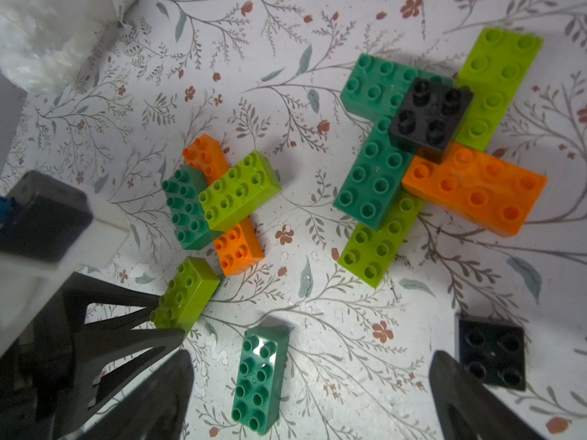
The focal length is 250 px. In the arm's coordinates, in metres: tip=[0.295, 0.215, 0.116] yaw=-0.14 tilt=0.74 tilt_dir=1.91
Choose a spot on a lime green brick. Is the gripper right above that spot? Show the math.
Lime green brick: at (248, 186)
Going straight down, the gripper lands at: (366, 319)
Offset right in the image ≈ -0.086 m
Offset up in the image ≈ 0.095 m
Image right, in the arm's axes = (cos(yaw), sin(yaw)) = (cos(-0.14), sin(-0.14)) = (0.990, -0.140)
Image up, in the arm's axes = (-sin(yaw), cos(yaw)) = (0.140, 0.990)
Move = offset right × image right + offset up × image up = -0.086 × (0.990, -0.140) + 0.095 × (0.140, 0.990) = (-0.072, 0.106) m
New position = tip + move = (0.295, 0.215) + (-0.072, 0.106) = (0.223, 0.321) m
Distance to move = √((-0.072)² + 0.106²) = 0.128 m
Lined up (within 0.02 m)? 0.128 ≥ 0.02, so no
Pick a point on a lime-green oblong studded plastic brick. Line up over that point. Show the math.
Lime-green oblong studded plastic brick: at (371, 248)
Going straight down, the gripper lands at: (366, 319)
Offset right in the image ≈ 0.009 m
Offset up in the image ≈ 0.048 m
Image right, in the arm's axes = (cos(yaw), sin(yaw)) = (cos(-0.14), sin(-0.14)) = (0.990, -0.140)
Image up, in the arm's axes = (-sin(yaw), cos(yaw)) = (0.140, 0.990)
Move = offset right × image right + offset up × image up = 0.009 × (0.990, -0.140) + 0.048 × (0.140, 0.990) = (0.016, 0.046) m
New position = tip + move = (0.295, 0.215) + (0.016, 0.046) = (0.311, 0.261) m
Distance to move = √(0.016² + 0.046²) = 0.049 m
Lined up before moving (within 0.02 m)? 0.049 ≥ 0.02, so no
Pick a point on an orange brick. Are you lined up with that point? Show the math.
Orange brick: at (477, 186)
Going straight down, the gripper lands at: (366, 319)
Offset right in the image ≈ 0.071 m
Offset up in the image ≈ 0.077 m
Image right, in the arm's axes = (cos(yaw), sin(yaw)) = (cos(-0.14), sin(-0.14)) = (0.990, -0.140)
Image up, in the arm's axes = (-sin(yaw), cos(yaw)) = (0.140, 0.990)
Move = offset right × image right + offset up × image up = 0.071 × (0.990, -0.140) + 0.077 × (0.140, 0.990) = (0.081, 0.066) m
New position = tip + move = (0.295, 0.215) + (0.081, 0.066) = (0.376, 0.281) m
Distance to move = √(0.081² + 0.066²) = 0.104 m
Lined up (within 0.02 m)? 0.104 ≥ 0.02, so no
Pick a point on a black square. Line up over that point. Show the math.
Black square: at (424, 123)
Going straight down, the gripper lands at: (366, 319)
Offset right in the image ≈ 0.046 m
Offset up in the image ≈ 0.106 m
Image right, in the arm's axes = (cos(yaw), sin(yaw)) = (cos(-0.14), sin(-0.14)) = (0.990, -0.140)
Image up, in the arm's axes = (-sin(yaw), cos(yaw)) = (0.140, 0.990)
Move = offset right × image right + offset up × image up = 0.046 × (0.990, -0.140) + 0.106 × (0.140, 0.990) = (0.060, 0.098) m
New position = tip + move = (0.295, 0.215) + (0.060, 0.098) = (0.355, 0.313) m
Distance to move = √(0.060² + 0.098²) = 0.115 m
Lined up before moving (within 0.02 m)? 0.115 ≥ 0.02, so no
